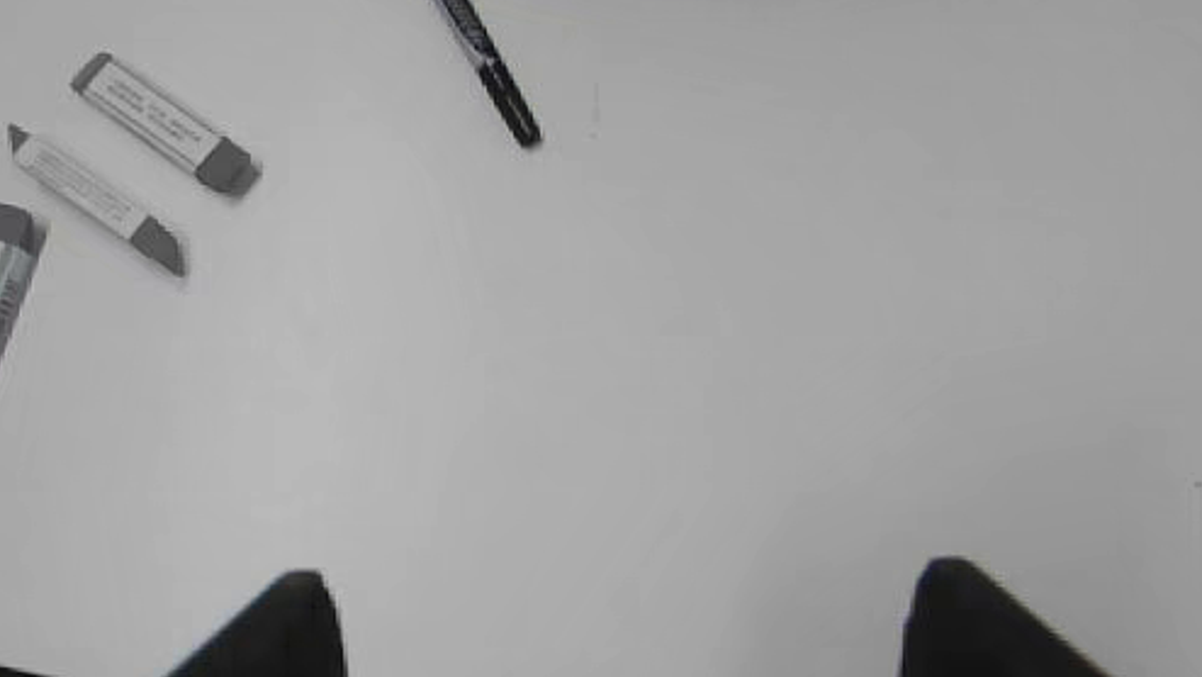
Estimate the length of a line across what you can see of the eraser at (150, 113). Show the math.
Real span ≈ 6.1 cm
Edge pixels: (86, 66), (248, 186)
Span in the image = √((248 − 86)² + (186 − 66)²) = 202 px
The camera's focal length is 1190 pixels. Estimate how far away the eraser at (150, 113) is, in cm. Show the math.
Distance = focal length × real span / span in the image = 1190 × 6.1 / 202 = 35.9 cm
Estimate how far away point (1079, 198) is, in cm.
39.8
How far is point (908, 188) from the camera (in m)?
0.395
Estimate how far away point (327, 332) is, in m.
0.375
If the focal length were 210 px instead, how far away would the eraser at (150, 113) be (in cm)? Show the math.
Distance = focal length × real span / span in the image = 210 × 6.1 / 202 = 6.3 cm
